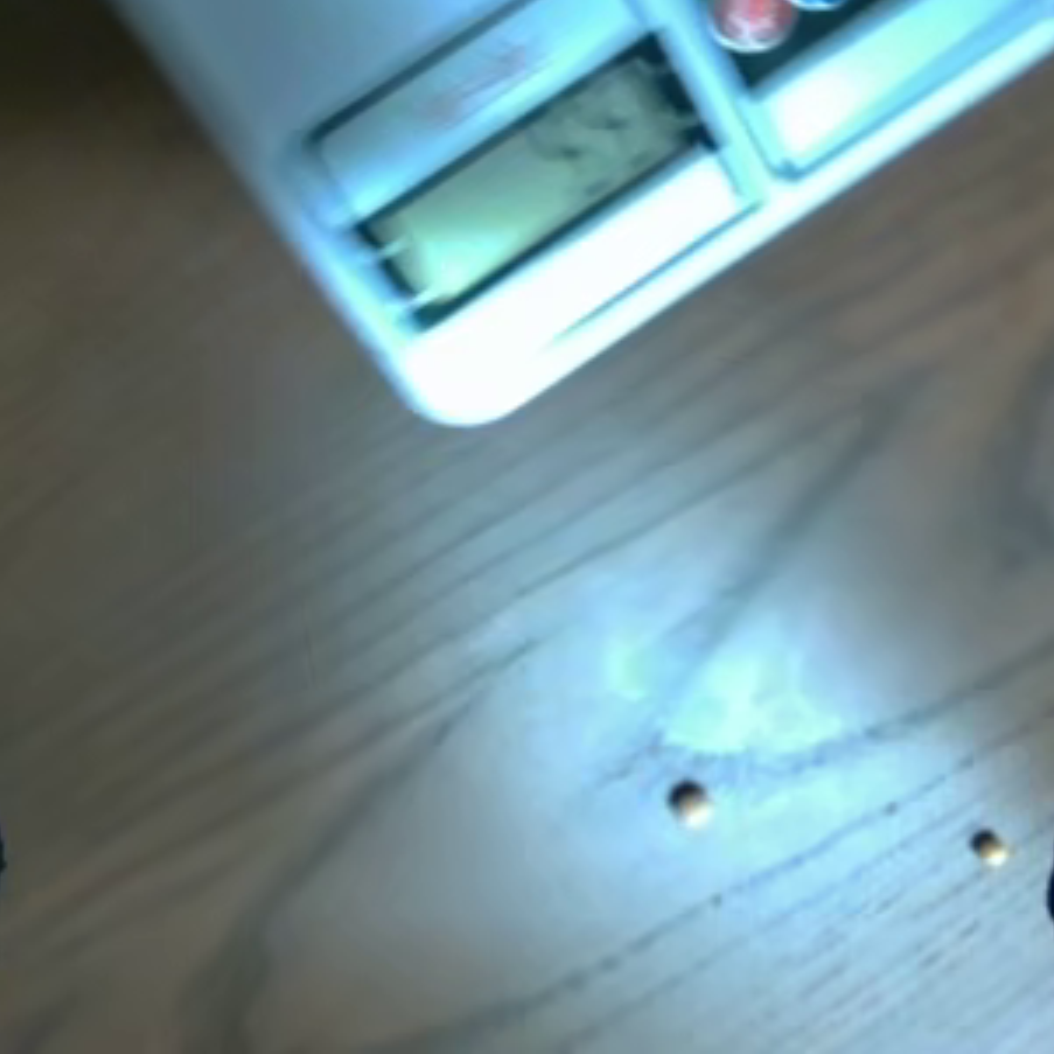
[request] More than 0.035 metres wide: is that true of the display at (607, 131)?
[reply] no
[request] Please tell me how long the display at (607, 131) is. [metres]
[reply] 0.061
